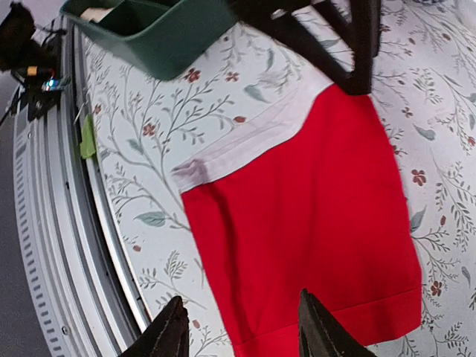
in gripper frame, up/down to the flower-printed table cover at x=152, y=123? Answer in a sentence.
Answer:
In the wrist view, the vertical jog that puts the tool tip in line with the flower-printed table cover at x=152, y=123 is 3.0 cm up.
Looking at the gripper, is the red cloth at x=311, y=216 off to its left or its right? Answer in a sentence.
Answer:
For alignment with the red cloth at x=311, y=216, the direction of travel is right.
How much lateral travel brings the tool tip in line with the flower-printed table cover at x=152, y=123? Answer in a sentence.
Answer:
The off-center distance of the flower-printed table cover at x=152, y=123 from the gripper centerline is 9.2 cm left.
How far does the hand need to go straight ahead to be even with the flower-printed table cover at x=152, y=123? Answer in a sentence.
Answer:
Along the tool axis, the flower-printed table cover at x=152, y=123 sits beyond the tool tip by 19.2 cm.
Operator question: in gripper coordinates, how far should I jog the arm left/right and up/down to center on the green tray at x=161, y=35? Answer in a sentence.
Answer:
The sideways and vertical offset from the gripper's axis to the green tray at x=161, y=35 is 7.2 cm left and 11.9 cm up.
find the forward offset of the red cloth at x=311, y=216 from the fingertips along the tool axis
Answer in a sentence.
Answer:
Along where the gripper points, the separation between its tips and the red cloth at x=311, y=216 is 9.7 cm.
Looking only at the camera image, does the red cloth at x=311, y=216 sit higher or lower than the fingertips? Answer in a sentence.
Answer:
The red cloth at x=311, y=216 is higher in the camera image.
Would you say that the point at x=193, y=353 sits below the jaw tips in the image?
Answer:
Yes.
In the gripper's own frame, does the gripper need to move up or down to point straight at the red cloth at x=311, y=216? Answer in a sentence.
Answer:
For pointing at the red cloth at x=311, y=216, the required vertical shift in the gripper frame is down.
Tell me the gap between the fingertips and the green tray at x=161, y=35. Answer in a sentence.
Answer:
The green tray at x=161, y=35 sits 22.4 cm from the gripper's fingertips.
